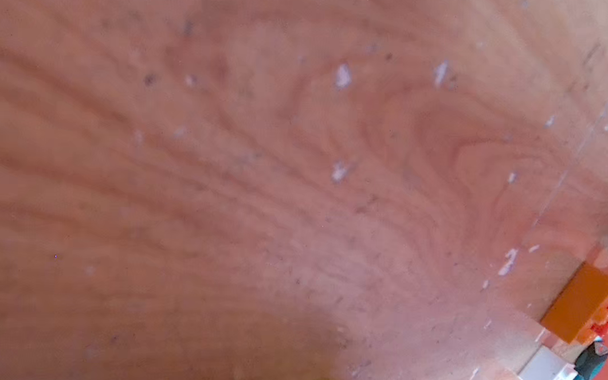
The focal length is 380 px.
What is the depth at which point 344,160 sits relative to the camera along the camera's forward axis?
7.5 centimetres

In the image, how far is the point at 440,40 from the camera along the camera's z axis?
0.080 meters

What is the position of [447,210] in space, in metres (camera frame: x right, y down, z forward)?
(0.037, 0.005, 0.111)

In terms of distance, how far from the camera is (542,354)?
0.333m

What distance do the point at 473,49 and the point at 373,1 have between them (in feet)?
0.105

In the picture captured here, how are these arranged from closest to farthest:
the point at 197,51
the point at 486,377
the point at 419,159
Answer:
the point at 197,51 → the point at 419,159 → the point at 486,377

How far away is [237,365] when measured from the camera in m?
0.084

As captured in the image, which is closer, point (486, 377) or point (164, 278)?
point (164, 278)

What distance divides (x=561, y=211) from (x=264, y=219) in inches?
6.25

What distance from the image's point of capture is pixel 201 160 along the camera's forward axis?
0.056m

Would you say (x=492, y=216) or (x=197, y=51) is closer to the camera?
(x=197, y=51)

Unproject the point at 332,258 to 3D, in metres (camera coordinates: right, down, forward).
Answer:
(0.006, 0.014, 0.088)

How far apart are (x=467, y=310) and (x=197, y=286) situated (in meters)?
0.133

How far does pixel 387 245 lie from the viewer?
10.0 centimetres

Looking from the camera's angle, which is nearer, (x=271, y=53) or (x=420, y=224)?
(x=271, y=53)

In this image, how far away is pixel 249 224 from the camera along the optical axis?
6.7 centimetres

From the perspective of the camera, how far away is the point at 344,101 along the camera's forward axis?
6.9 cm

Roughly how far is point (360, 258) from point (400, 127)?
0.031m

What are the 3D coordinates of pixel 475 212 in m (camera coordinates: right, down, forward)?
(0.050, 0.007, 0.124)

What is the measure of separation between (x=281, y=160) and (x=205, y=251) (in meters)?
0.019

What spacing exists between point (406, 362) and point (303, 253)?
94mm

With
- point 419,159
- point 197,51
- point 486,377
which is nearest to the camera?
point 197,51

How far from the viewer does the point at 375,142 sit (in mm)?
79
